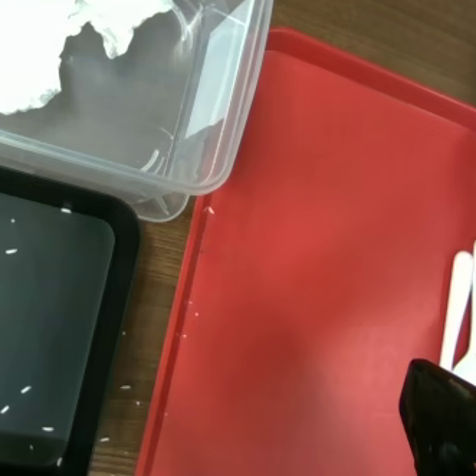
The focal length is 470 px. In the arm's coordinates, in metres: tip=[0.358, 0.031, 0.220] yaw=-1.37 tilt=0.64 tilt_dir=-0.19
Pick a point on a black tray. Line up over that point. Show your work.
Black tray: pixel (26, 305)
Where the gripper would land: (83, 309)
Offset right in the image ≈ -0.037 m
Offset up in the image ≈ 0.003 m
Image right, in the arm's axes = (cos(yaw), sin(yaw)) = (cos(-1.37), sin(-1.37)) = (0.199, -0.980)
Image up, in the arm's axes = (-sin(yaw), cos(yaw)) = (0.980, 0.199)
Move = offset right · image right + offset up · image up = -0.037 · (0.199, -0.980) + 0.003 · (0.980, 0.199) = (-0.004, 0.037) m
New position = tip + move = (0.358, 0.031) + (-0.004, 0.037) = (0.354, 0.068) m
Length of the move = √((-0.004)² + 0.037²) = 0.037 m
Lined up before moving (within 0.02 m)? 0.037 ≥ 0.02, so no
